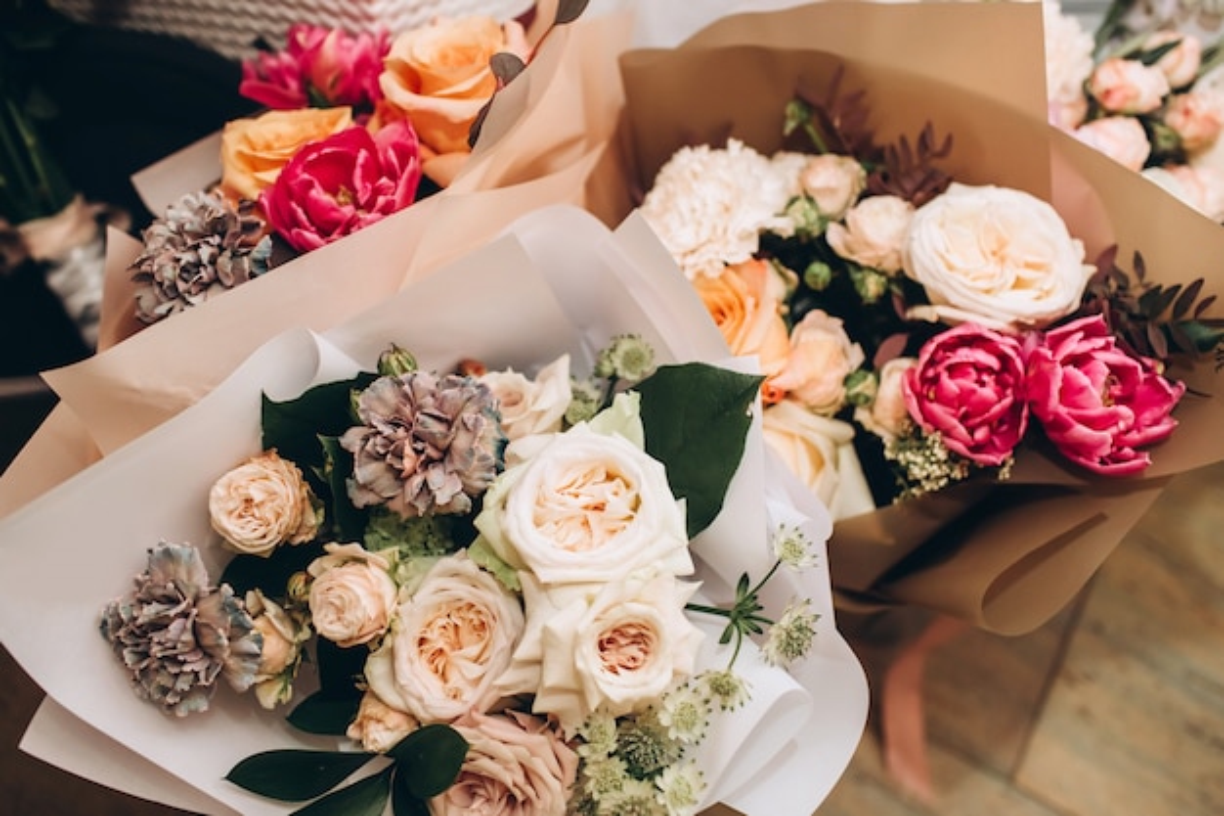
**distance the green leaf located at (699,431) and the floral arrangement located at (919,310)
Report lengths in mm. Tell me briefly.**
About 155 mm, straight-line.

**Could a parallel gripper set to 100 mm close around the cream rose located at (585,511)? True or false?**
true

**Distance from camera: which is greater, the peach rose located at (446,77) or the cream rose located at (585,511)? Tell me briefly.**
That's the peach rose.

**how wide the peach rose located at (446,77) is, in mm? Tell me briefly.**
Maybe 70 mm.

